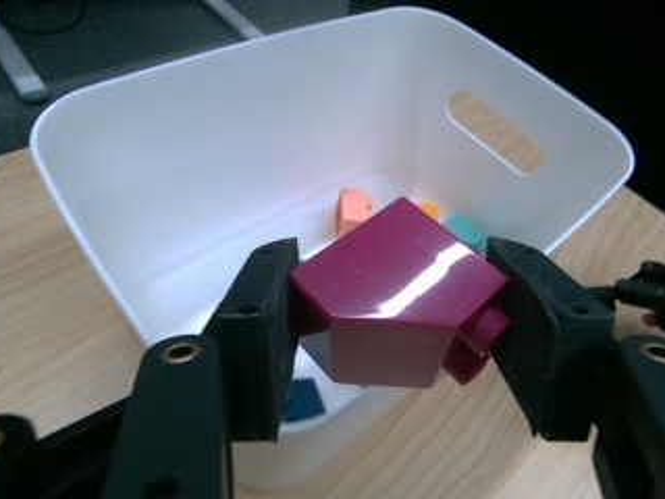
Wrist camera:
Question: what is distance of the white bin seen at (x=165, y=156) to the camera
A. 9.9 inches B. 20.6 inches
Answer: A

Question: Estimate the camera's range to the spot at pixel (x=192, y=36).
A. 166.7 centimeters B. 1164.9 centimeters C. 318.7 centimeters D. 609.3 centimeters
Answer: A

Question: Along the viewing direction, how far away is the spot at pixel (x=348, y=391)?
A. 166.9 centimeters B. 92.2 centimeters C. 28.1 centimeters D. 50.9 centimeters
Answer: C

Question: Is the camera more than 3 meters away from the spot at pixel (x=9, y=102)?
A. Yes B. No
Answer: B

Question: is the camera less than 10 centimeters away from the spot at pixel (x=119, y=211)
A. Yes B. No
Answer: B

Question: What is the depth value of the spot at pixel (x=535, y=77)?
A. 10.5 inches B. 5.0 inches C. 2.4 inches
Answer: A

